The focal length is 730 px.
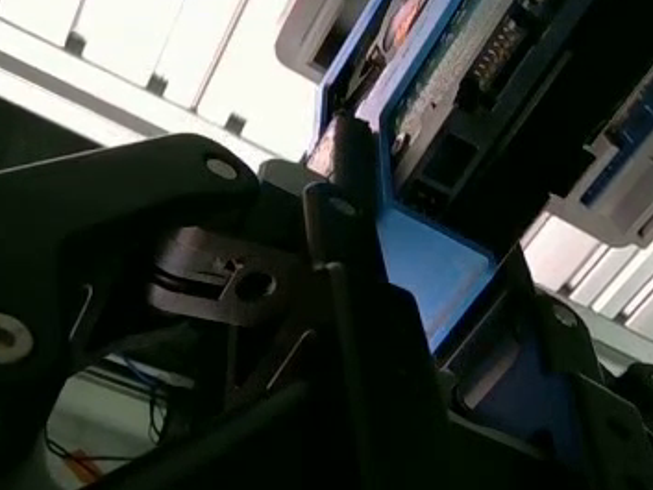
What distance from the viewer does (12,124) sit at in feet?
3.98

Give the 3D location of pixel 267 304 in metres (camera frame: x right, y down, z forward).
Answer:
(-0.009, 0.009, 0.111)

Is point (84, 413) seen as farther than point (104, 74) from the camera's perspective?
Yes

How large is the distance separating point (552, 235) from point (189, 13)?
209 millimetres

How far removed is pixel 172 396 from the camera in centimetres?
126.8

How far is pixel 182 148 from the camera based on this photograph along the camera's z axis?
0.11 m

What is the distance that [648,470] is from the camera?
87 millimetres

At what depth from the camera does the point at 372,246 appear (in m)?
0.11

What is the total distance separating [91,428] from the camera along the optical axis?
4.558 feet

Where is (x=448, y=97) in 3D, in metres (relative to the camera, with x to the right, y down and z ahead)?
(0.022, -0.026, 0.130)

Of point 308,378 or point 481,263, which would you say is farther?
point 481,263

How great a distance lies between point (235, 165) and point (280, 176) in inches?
0.45

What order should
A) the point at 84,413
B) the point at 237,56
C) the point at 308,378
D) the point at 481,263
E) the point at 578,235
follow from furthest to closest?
the point at 84,413 > the point at 578,235 > the point at 237,56 > the point at 481,263 > the point at 308,378

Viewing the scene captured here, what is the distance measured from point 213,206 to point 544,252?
30.8 cm

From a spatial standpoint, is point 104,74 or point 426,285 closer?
point 426,285

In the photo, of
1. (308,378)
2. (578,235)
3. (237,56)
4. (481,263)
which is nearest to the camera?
(308,378)

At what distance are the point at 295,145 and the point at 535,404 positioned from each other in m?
0.27

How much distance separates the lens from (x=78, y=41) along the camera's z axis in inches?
13.23

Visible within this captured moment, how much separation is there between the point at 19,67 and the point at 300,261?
0.28 metres

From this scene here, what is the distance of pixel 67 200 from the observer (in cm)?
9.1

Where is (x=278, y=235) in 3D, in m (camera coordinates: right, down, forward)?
(-0.007, -0.001, 0.114)

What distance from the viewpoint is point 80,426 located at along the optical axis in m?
1.39

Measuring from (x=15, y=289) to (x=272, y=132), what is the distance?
28.4 centimetres
